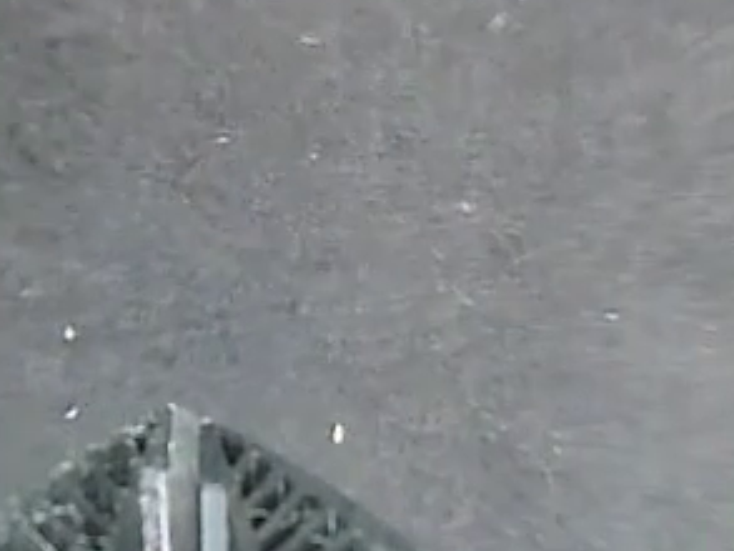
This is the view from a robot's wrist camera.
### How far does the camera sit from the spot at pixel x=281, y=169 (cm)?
~17.7 cm.

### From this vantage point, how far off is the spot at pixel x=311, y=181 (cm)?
~17.8 cm.

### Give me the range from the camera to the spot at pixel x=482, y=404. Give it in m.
~0.195 m.

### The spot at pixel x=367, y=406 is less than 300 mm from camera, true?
Yep.

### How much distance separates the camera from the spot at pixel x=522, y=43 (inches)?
~6.9 in.

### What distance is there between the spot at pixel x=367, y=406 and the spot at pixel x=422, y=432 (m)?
~0.011 m.

